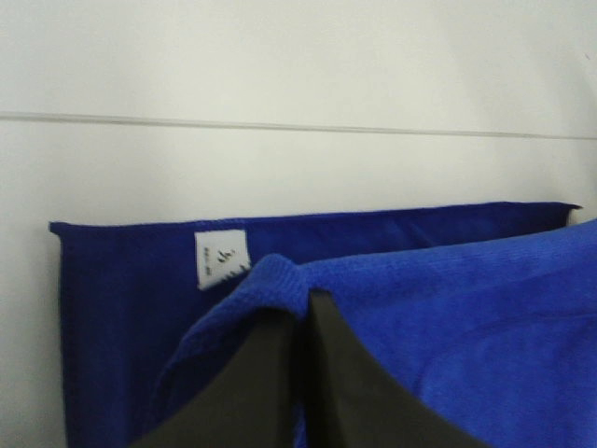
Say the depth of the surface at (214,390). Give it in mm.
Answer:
About 74 millimetres from the camera.
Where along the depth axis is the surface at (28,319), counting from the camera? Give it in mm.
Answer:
Approximately 177 millimetres.
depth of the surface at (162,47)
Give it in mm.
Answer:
Depth: 255 millimetres.
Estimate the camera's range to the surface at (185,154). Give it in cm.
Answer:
The surface at (185,154) sits about 23.4 centimetres away.
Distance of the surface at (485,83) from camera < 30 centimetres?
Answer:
no
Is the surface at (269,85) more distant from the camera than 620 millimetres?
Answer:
no
